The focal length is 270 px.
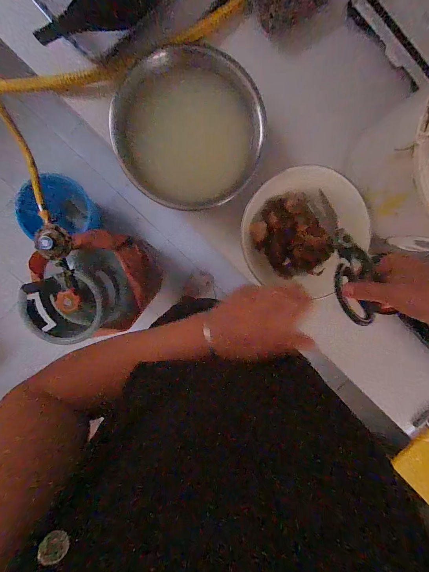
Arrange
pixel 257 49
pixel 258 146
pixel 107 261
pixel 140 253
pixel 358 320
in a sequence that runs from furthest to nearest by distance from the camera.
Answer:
pixel 140 253
pixel 107 261
pixel 257 49
pixel 258 146
pixel 358 320

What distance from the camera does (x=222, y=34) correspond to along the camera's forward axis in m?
0.426

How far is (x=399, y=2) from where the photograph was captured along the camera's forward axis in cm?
44.3

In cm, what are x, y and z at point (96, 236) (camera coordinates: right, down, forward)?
(-31.1, -13.1, 70.9)

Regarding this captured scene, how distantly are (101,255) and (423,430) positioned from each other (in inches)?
34.19

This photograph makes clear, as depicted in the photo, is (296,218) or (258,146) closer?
(258,146)

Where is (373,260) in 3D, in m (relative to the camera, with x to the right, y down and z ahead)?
(0.214, -0.034, 0.363)

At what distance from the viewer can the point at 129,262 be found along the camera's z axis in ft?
2.540

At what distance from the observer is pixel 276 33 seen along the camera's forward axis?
43.1cm

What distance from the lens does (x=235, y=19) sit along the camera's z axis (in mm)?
422

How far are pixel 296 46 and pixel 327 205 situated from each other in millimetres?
289

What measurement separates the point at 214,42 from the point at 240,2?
0.214 feet

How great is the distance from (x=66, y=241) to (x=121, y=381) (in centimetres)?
50.1

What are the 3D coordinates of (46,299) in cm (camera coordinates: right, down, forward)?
(-40.6, 3.2, 65.3)

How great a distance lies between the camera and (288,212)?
456 mm

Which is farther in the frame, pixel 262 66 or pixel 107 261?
pixel 107 261

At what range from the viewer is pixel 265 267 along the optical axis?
482 millimetres

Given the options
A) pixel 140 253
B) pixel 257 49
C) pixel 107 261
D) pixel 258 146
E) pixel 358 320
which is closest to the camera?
pixel 358 320

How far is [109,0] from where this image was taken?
388 millimetres

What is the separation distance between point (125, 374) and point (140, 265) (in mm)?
567

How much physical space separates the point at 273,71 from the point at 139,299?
2.037 feet

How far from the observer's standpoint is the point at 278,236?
18.44 inches
